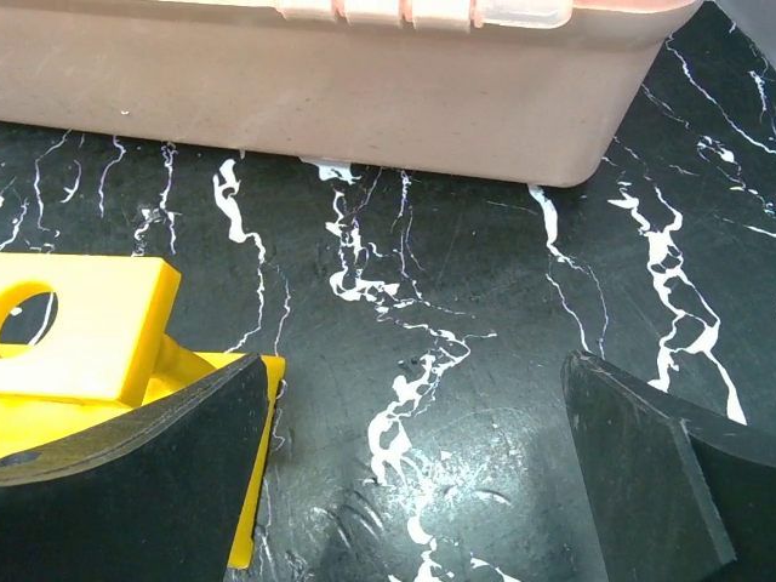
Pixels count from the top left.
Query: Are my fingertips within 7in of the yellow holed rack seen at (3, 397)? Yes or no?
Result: Yes.
